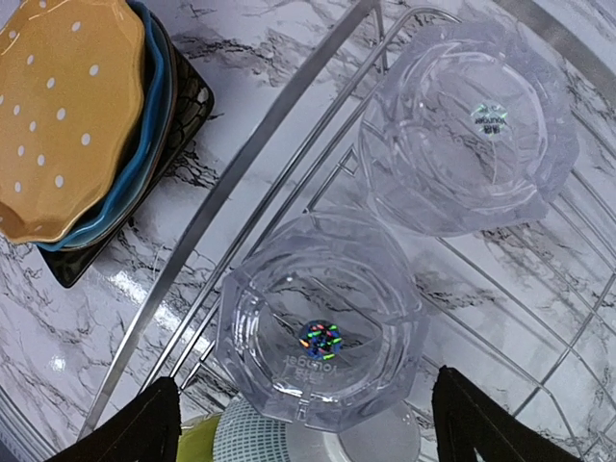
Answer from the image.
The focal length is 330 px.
For alignment with the orange dotted plate at (71,53), what lateral step should the arm take, in centimeters? Format: JSON Count right as positive.

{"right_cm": -16.1}

how far in front of the tool tip is the orange dotted plate at (71,53), along the approach
(in centimeters) Format: JSON

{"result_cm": 14.6}

Should the gripper go up or down in the onboard camera view so it's aimed squarely at the orange dotted plate at (71,53)? Format: JSON

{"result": "up"}

